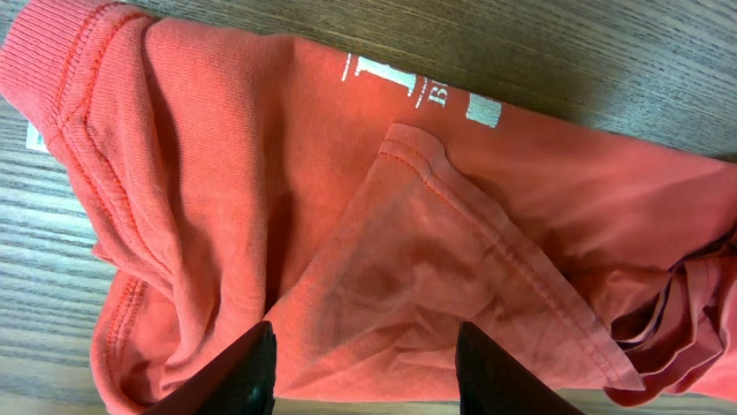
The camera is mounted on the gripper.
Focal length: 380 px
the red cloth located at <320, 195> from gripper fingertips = 70 mm.
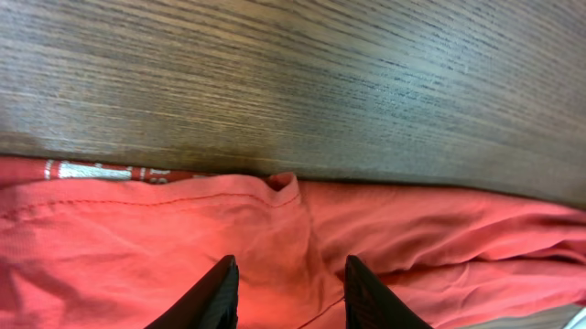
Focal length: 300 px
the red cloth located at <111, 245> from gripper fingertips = 89 mm.
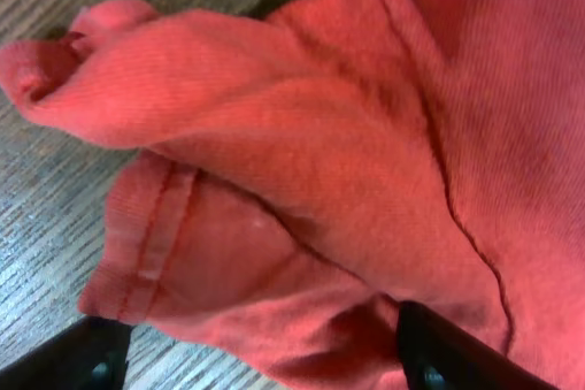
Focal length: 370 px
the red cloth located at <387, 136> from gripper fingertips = 54 mm.
